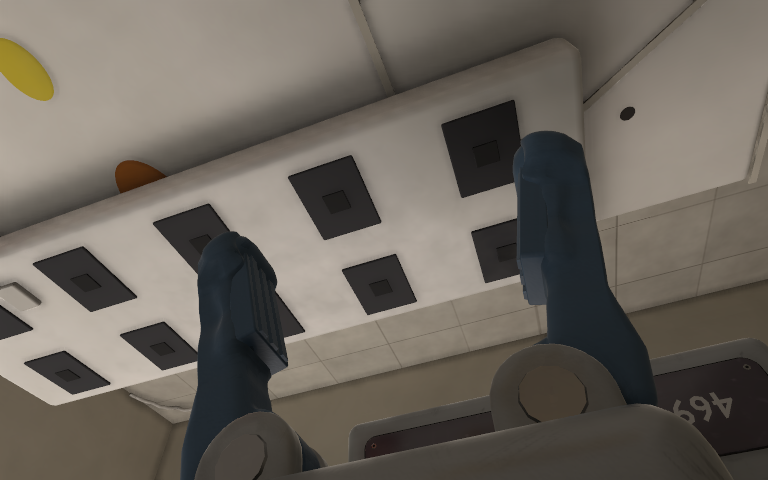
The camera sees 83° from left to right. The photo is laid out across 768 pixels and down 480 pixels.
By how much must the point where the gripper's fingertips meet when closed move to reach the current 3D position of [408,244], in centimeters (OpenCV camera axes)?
(2.9, 1.3, 38.1)

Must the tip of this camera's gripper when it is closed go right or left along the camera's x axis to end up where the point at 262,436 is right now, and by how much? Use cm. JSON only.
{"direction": "left", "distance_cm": 2.0}

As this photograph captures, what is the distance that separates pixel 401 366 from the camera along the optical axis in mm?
2000

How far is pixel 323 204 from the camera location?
1.498ft

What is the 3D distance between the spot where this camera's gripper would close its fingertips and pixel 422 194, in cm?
34.2

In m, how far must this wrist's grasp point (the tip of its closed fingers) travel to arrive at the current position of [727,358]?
0.285

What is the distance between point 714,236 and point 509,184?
61.03 inches

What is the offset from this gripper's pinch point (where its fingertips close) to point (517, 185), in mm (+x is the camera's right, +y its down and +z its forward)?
(34, -6, -14)

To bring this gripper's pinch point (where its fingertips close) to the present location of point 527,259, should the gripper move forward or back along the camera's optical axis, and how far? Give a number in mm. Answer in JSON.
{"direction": "back", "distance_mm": 39}

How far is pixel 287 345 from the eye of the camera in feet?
6.086

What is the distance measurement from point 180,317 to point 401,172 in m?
0.353

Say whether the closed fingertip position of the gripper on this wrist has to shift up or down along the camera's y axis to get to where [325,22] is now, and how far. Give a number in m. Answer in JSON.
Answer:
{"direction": "up", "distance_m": 0.191}

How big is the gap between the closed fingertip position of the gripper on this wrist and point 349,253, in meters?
0.388

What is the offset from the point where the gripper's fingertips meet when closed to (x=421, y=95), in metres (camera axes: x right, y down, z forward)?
(0.036, -0.129, 0.286)

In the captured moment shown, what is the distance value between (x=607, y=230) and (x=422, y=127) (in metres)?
1.352

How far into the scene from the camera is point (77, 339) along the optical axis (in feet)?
1.909

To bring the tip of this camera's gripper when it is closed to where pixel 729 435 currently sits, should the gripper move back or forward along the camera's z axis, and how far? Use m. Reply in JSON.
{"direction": "forward", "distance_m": 0.126}

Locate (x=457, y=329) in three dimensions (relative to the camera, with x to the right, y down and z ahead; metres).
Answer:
(0.314, 0.382, 1.846)

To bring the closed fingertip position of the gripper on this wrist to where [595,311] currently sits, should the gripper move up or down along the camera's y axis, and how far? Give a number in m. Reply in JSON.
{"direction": "down", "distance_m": 0.019}

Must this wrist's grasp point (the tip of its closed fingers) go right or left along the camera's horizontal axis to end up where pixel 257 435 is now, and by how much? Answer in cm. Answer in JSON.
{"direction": "left", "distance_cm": 2.1}
